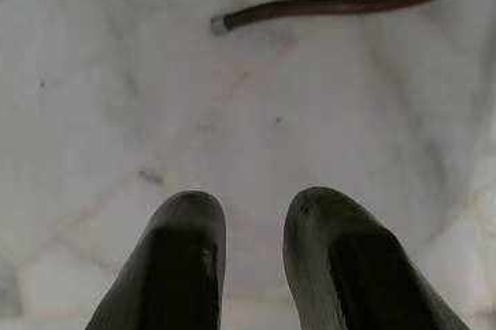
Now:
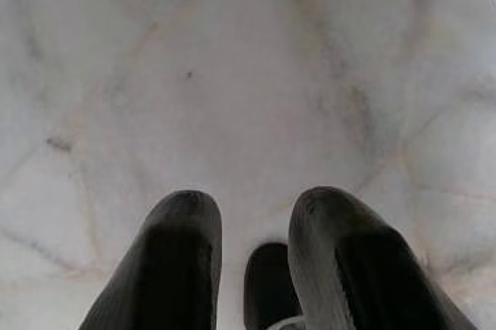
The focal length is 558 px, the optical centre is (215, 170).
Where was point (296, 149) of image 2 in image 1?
[376, 195]
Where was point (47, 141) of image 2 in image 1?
[139, 172]
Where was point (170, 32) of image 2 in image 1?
[261, 80]
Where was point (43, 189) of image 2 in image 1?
[132, 218]
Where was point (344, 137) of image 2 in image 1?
[420, 186]
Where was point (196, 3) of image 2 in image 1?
[286, 56]
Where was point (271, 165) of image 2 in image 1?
hidden
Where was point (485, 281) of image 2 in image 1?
out of view
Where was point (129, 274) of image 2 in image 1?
on the gripper
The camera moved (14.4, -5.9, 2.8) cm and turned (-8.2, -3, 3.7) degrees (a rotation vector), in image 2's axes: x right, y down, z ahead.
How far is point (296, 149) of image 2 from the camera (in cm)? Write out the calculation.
Match in image 1: (376, 195)
Lens distortion: small
Without the rotation = (376, 195) rotated by (8.2, 3, -3.7) degrees = (408, 103)
Shift in x = 408 − 296 = 112 px
Pixels from centre = 408 − 215 = 193 px
Depth = (focal length × move right − pixels from centre × move ahead) / shift = (558 × 14.4 − 193 × 2.8) / 112 = (8035.2 − 540.4) / 112 = 7494.8 / 112 = 66.9 cm
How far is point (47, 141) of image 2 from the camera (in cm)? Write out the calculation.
Match in image 1: (139, 172)
Lens distortion: small
Without the rotation = (139, 172) rotated by (8.2, 3, -3.7) degrees = (166, 96)
Shift in x = 166 − 47 = 119 px
Pixels from centre = 166 − 215 = -49 px
Depth = (focal length × move right − pixels from centre × move ahead) / shift = (558 × 14.4 − (-49) × 2.8) / 119 = (8035.2 − (-137.2)) / 119 = 8172.4 / 119 = 68.7 cm
